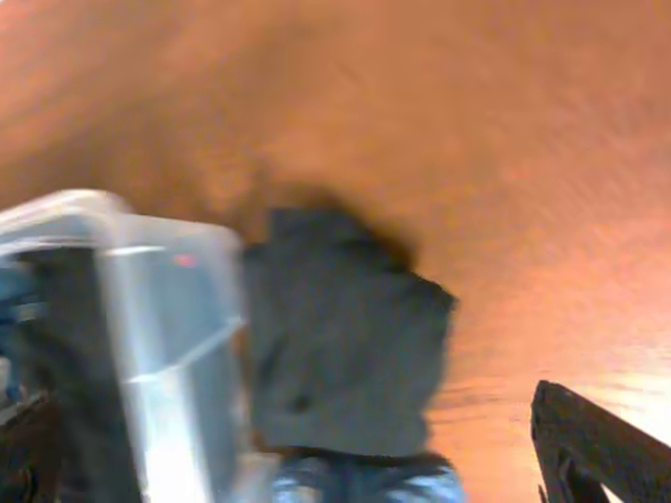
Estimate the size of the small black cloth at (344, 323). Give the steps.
Actual size ~ 13.7 cm
Opposite edges: (332, 450), (354, 220)
Size in the image = sqrt((354 - 332)**2 + (450 - 220)**2) = 231 px
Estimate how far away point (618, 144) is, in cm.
23.3
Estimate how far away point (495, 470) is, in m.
0.27
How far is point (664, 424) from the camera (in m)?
0.23
